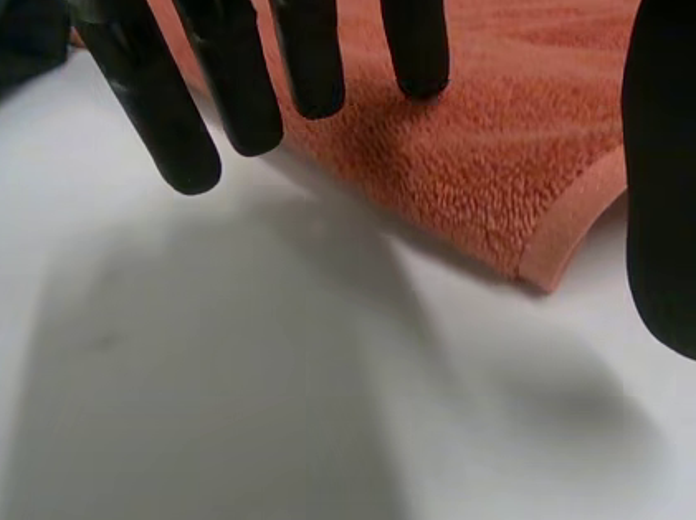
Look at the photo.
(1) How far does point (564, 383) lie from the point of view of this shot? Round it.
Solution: About 13cm
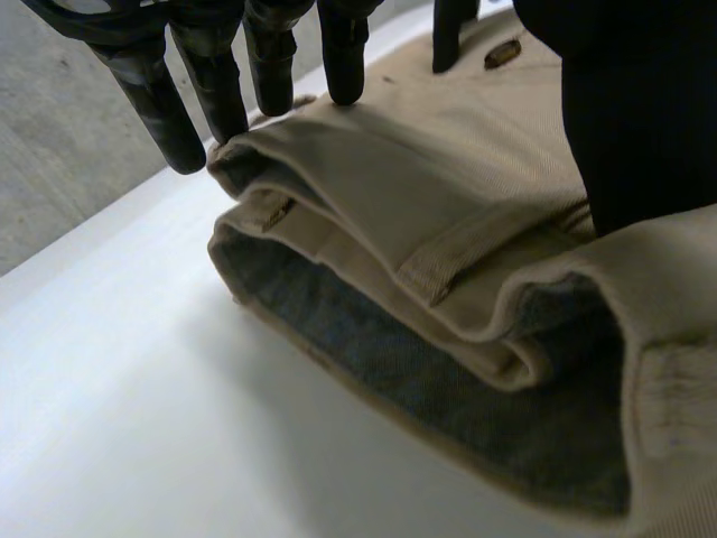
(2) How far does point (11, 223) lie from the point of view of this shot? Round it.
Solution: About 49cm
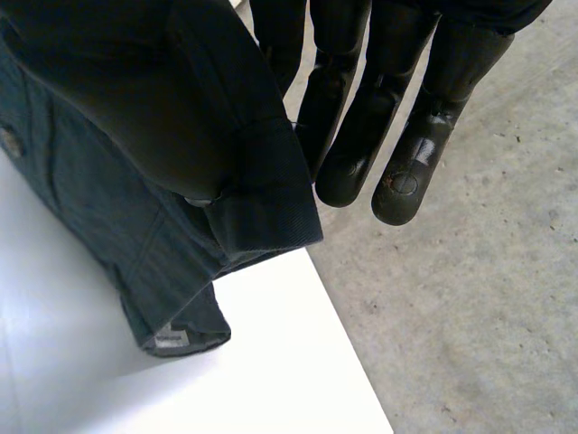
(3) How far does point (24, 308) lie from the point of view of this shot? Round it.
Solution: About 29cm
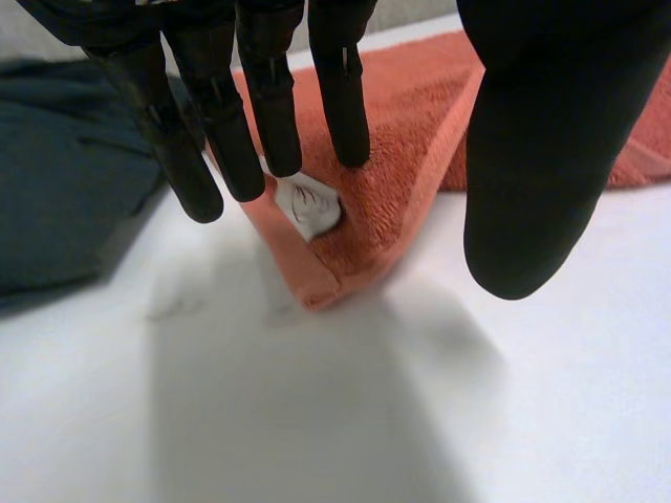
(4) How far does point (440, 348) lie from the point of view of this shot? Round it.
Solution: About 14cm
